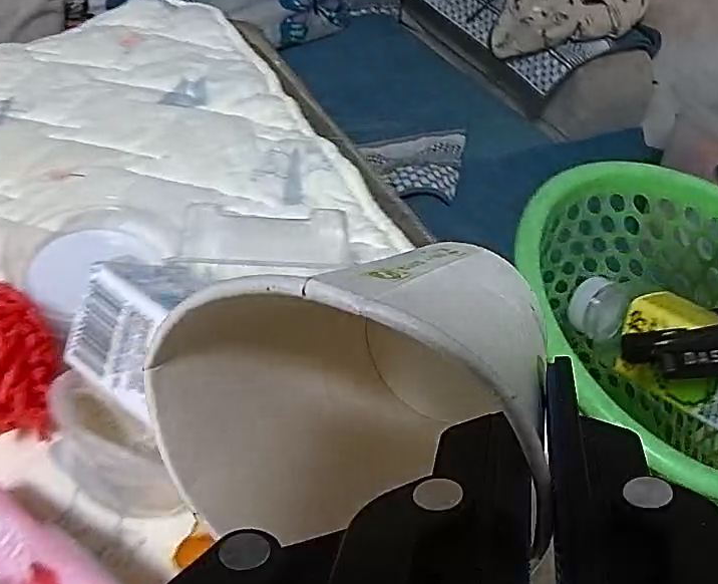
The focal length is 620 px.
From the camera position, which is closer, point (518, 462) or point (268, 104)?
point (518, 462)

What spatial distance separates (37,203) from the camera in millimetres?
334

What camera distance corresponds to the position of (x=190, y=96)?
0.421 metres

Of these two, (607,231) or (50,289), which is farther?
(607,231)

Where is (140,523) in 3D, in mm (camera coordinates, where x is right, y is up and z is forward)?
(-90, -90, 222)

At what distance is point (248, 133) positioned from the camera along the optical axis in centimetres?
39.8

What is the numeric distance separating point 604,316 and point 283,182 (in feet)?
0.699

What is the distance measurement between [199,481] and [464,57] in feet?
3.797

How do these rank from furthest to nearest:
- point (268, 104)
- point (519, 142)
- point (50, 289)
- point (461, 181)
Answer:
point (519, 142) > point (461, 181) > point (268, 104) > point (50, 289)

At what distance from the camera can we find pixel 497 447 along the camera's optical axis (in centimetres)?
9.4

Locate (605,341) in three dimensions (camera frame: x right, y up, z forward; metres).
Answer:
(0.152, -0.033, 0.365)

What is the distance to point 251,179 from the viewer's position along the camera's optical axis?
1.201 ft

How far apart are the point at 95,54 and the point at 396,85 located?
2.368ft

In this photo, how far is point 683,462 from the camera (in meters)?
0.247

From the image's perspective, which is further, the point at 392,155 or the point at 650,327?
the point at 392,155

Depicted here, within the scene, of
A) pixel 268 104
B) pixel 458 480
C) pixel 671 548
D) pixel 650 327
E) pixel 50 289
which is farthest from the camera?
pixel 268 104

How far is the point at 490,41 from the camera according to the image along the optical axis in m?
1.001

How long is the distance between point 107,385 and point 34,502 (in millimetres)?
70

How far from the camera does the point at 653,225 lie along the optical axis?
43.5 centimetres

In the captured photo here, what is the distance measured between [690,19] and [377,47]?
2.028 feet

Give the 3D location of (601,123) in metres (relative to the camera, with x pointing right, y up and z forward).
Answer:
(0.416, 0.293, 0.988)

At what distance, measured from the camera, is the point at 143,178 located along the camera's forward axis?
359 mm

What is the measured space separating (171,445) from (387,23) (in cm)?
130.4
